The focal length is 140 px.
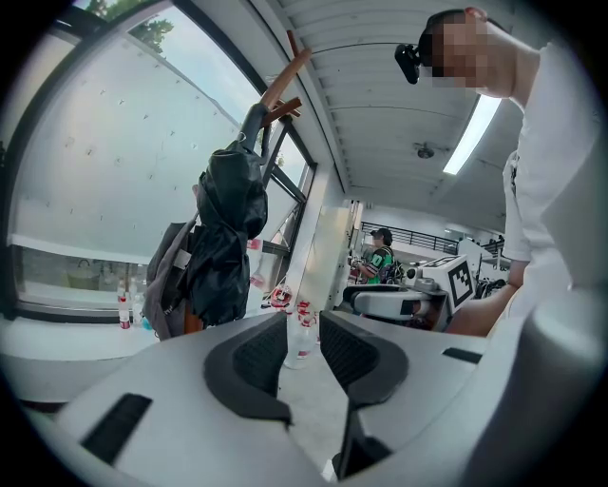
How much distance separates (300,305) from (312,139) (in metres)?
2.13

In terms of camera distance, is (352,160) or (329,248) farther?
(352,160)

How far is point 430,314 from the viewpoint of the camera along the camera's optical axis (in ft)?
0.47

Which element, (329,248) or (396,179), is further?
(396,179)

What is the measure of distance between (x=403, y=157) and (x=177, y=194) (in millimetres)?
2628

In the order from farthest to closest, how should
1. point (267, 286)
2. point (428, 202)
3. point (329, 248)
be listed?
point (428, 202) > point (267, 286) > point (329, 248)

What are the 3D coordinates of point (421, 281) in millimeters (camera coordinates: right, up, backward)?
(170, -55, -172)

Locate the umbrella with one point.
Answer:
(228, 238)

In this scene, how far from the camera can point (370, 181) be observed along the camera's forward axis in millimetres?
2511

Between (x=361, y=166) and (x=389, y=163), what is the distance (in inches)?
19.23

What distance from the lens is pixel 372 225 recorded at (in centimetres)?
533.9

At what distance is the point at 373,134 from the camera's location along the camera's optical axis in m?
1.51

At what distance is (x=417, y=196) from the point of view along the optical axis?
2.39m

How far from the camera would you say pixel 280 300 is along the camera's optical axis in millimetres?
1719

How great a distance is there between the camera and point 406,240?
486.5 centimetres

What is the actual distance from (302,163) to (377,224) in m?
4.37

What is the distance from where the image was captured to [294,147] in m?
1.74

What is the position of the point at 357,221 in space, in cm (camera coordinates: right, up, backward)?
(200.1, 84.5, -518.5)
